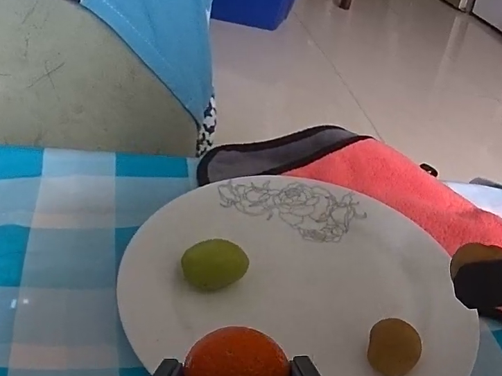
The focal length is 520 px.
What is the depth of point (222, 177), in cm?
38.0
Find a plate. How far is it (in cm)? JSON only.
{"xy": [337, 262], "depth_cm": 31.8}
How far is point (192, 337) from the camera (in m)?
0.258
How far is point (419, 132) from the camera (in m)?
1.274
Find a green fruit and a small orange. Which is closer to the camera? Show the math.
Green fruit: at (213, 265), depth ≈ 27.6 cm
Small orange: at (237, 372), depth ≈ 13.6 cm
Depths: 13.6 < 27.6
Closer to the camera: small orange
